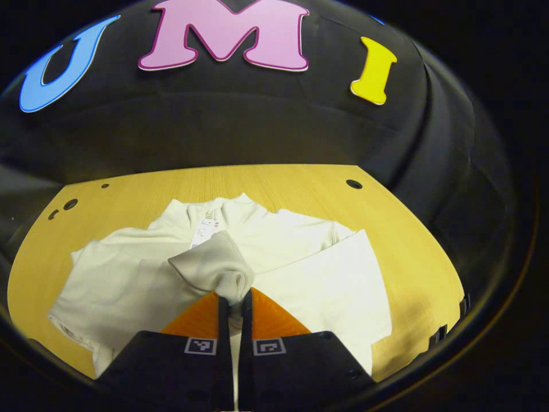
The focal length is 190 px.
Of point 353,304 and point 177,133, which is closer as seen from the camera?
point 353,304

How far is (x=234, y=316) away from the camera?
10.3 centimetres

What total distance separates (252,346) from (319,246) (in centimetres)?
27.7

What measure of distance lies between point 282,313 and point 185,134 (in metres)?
0.442

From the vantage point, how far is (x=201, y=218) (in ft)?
1.032

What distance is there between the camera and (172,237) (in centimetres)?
27.0

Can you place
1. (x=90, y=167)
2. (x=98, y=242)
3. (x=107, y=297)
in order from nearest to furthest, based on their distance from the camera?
(x=107, y=297)
(x=98, y=242)
(x=90, y=167)

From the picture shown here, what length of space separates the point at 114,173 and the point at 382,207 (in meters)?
0.799

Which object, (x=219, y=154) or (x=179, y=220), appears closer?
(x=179, y=220)

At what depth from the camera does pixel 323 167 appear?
0.608m

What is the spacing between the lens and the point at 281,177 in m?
0.511

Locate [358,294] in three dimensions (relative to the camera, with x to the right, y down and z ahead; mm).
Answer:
(139, 151, 233)

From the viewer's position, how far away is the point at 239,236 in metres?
0.299

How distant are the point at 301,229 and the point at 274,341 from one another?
289 millimetres

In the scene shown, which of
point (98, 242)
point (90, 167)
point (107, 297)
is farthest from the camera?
point (90, 167)

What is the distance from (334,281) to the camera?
258mm

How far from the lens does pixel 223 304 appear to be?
0.104 m

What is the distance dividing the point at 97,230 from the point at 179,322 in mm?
359

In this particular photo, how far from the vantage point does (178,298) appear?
0.183 m

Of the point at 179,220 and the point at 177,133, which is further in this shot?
the point at 177,133

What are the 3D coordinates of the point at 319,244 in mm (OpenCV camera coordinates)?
(86, 78, 326)

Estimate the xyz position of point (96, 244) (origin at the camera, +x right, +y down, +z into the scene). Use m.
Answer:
(-0.305, 0.077, 0.199)

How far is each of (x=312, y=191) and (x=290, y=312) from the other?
344mm
